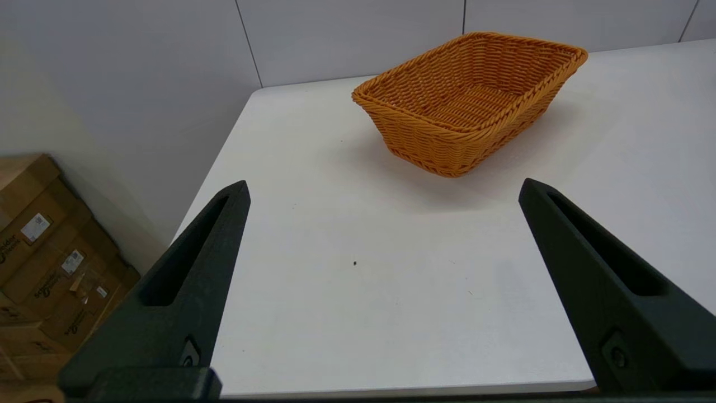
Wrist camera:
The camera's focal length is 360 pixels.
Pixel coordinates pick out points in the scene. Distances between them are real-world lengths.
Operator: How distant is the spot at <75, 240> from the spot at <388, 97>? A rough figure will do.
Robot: approximately 0.86 m
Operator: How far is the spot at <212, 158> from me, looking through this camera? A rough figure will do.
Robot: approximately 0.79 m
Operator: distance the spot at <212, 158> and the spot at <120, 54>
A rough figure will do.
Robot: approximately 0.25 m
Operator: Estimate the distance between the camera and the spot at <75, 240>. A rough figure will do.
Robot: approximately 0.87 m
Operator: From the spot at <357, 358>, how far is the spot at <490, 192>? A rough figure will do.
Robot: approximately 0.25 m
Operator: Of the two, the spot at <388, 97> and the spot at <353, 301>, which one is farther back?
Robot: the spot at <388, 97>
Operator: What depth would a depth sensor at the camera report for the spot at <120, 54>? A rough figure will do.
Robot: approximately 0.63 m
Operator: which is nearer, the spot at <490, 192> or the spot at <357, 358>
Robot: the spot at <357, 358>
